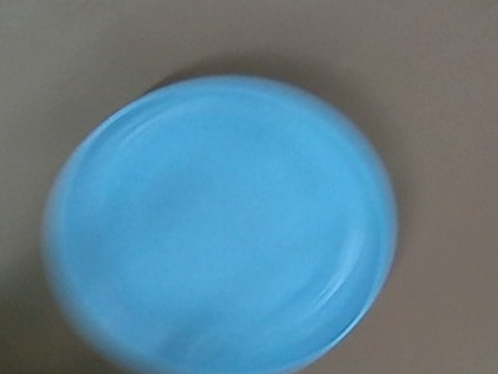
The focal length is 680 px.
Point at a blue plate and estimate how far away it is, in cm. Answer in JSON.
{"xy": [219, 222], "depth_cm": 41.9}
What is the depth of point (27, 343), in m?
0.436
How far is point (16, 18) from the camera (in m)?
0.374
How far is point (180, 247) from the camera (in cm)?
42.0
